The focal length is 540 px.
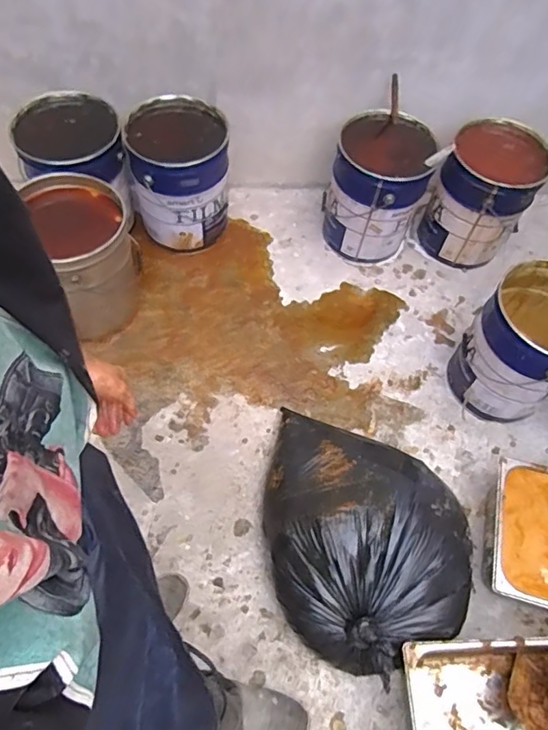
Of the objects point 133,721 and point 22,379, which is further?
point 133,721

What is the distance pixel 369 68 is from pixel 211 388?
3.164 ft

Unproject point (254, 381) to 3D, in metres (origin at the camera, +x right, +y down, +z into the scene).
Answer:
(-0.051, 0.042, 1.438)

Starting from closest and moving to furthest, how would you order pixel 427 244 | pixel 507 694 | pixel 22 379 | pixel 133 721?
pixel 22 379, pixel 133 721, pixel 507 694, pixel 427 244

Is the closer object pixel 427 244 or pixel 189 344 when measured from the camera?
pixel 189 344

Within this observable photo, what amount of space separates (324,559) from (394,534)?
15.2 cm

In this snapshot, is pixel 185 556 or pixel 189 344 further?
pixel 189 344

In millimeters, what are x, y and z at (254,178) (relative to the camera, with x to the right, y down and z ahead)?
(-62, -605, 1730)

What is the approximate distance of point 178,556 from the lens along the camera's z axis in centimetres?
121.8

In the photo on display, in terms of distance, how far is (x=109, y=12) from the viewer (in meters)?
1.27

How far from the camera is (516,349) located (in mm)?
1200

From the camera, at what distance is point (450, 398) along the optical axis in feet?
4.71

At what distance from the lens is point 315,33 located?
1.35 m

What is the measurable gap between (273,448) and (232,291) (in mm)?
490

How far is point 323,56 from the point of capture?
55.43 inches

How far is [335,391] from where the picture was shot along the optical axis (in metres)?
1.44

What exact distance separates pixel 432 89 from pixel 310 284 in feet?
2.04

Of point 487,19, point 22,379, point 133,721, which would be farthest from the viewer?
point 487,19

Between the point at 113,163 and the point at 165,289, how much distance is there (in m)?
0.36

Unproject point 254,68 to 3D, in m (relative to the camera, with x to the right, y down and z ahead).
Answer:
(-0.052, -0.787, 1.413)

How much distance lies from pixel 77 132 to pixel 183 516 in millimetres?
1038

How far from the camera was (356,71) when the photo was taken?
57.19 inches

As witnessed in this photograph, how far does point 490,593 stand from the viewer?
3.954 ft
